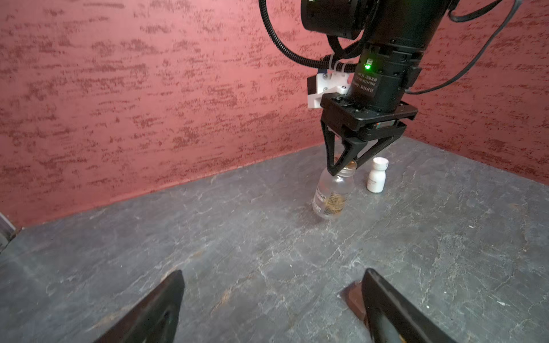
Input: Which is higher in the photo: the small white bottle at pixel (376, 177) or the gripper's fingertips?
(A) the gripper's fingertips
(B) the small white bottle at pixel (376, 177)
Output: (B) the small white bottle at pixel (376, 177)
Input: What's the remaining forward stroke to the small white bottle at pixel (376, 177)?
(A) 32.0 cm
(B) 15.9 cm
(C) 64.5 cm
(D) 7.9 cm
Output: (A) 32.0 cm
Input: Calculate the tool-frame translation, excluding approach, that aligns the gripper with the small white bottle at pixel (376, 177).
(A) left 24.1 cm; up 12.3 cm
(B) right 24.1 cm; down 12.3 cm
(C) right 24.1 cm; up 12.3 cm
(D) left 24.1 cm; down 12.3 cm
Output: (B) right 24.1 cm; down 12.3 cm
